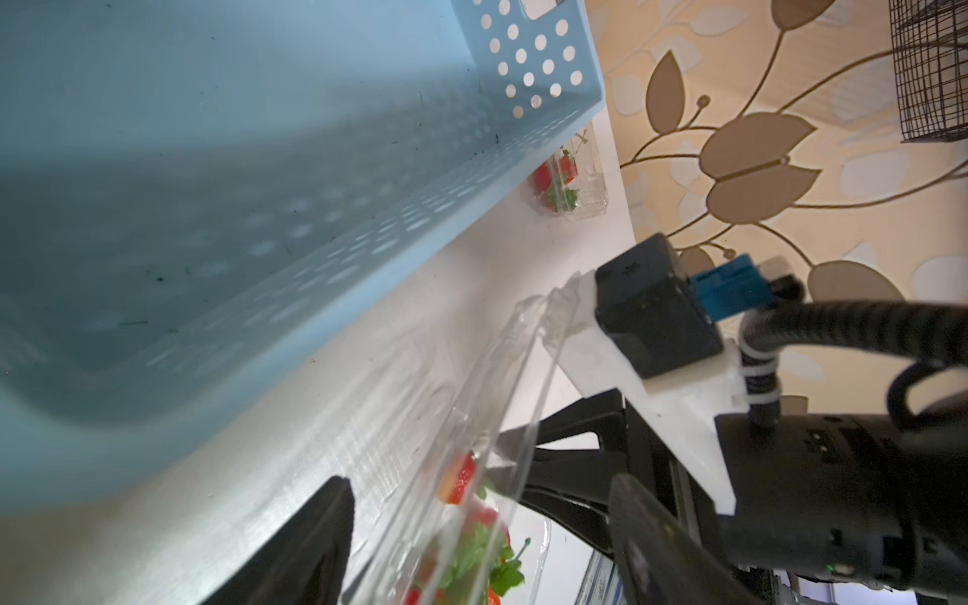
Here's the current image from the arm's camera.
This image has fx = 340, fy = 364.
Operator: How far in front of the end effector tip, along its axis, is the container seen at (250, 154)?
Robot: 7.8 cm ahead.
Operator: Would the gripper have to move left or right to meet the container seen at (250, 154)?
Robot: Left, that's it.
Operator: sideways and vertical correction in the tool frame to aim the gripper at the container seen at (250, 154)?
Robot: Shift 9.0 cm to the left and 7.7 cm up.
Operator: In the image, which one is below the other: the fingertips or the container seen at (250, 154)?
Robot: The fingertips appear below the container seen at (250, 154) in the image.
